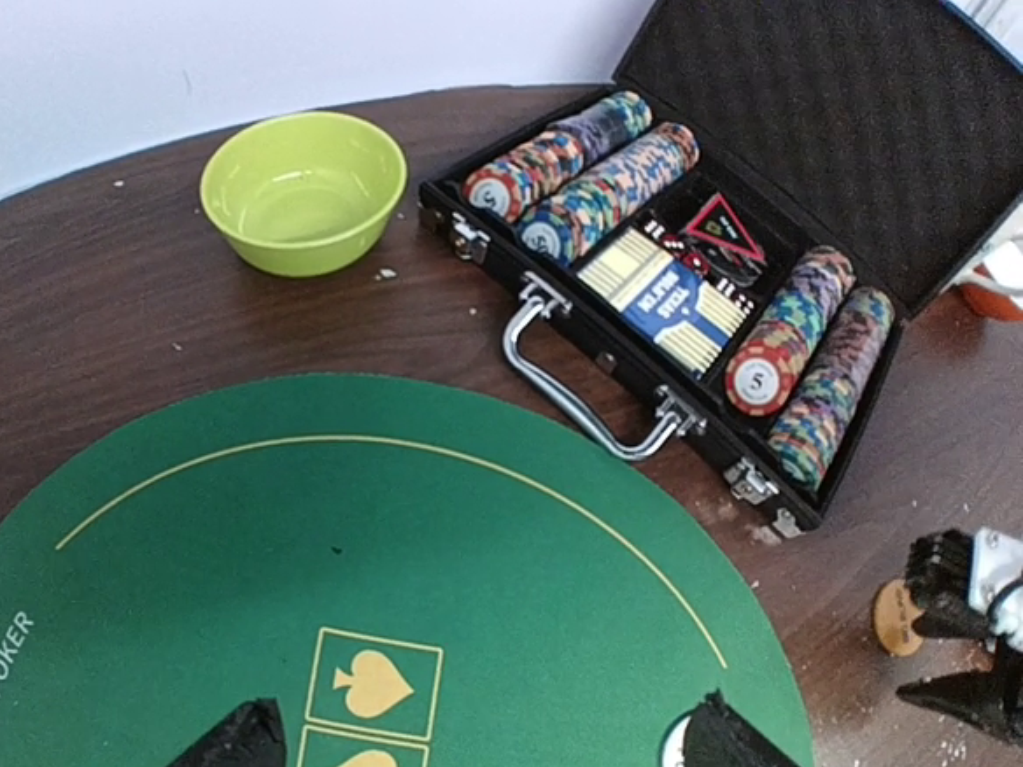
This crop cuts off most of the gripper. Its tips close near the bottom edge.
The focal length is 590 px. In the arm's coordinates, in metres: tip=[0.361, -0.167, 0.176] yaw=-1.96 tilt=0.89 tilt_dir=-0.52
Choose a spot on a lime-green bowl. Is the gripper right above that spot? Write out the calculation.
Lime-green bowl: pixel (305, 189)
Where the gripper would land: (429, 713)
Offset right in the image ≈ -0.091 m
Offset up in the image ≈ 0.286 m
Image right, in the arm's axes = (cos(yaw), sin(yaw)) = (cos(-1.96), sin(-1.96)) = (-0.379, -0.925)
Image up, in the arm's axes = (-sin(yaw), cos(yaw)) = (0.925, -0.379)
Move = offset right × image right + offset up × image up = -0.091 × (-0.379, -0.925) + 0.286 × (0.925, -0.379) = (0.299, -0.024) m
New position = tip + move = (0.361, -0.167) + (0.299, -0.024) = (0.660, -0.191) m
Distance to move = √(0.299² + (-0.024)²) = 0.300 m
Lined up (within 0.02 m)? 0.300 ≥ 0.02, so no
